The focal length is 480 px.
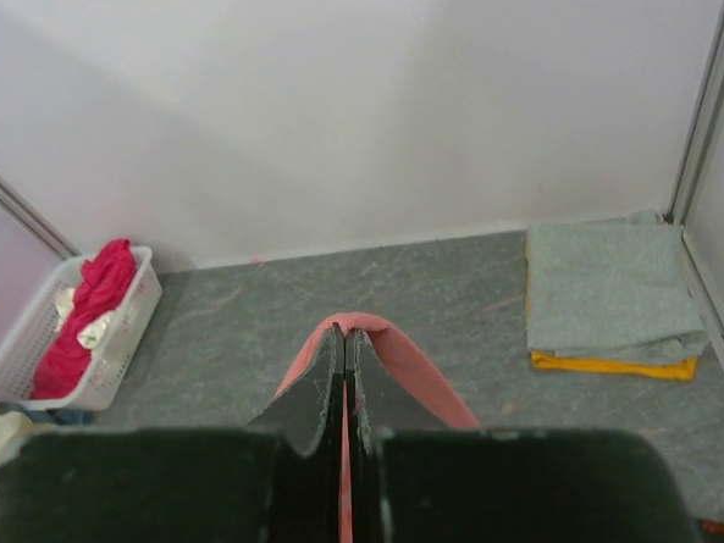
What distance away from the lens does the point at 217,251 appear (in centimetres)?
100.4

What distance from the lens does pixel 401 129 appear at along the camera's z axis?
74.0 centimetres

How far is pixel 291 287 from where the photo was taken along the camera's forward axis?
919mm

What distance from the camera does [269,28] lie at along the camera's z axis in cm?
63.7

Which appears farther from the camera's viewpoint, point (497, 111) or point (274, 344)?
point (274, 344)

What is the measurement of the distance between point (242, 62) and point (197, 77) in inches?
3.06

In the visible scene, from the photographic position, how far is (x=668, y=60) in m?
0.622

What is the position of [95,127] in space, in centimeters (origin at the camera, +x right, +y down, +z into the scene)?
(-44.7, -24.2, 78.6)

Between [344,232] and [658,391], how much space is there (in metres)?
0.567

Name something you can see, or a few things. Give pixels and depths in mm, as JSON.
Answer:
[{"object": "folded grey t-shirt", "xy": [606, 291], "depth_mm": 682}]

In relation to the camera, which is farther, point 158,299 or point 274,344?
point 158,299

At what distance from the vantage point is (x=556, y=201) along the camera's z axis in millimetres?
820

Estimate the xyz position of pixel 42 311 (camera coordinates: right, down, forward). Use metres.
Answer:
(-0.659, 0.083, 0.961)

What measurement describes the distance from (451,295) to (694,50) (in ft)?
1.525

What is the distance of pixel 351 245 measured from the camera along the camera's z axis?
94.4 cm

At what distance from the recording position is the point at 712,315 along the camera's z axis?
68.5cm

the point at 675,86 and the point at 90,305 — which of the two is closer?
the point at 675,86

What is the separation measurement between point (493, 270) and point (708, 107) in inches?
14.47
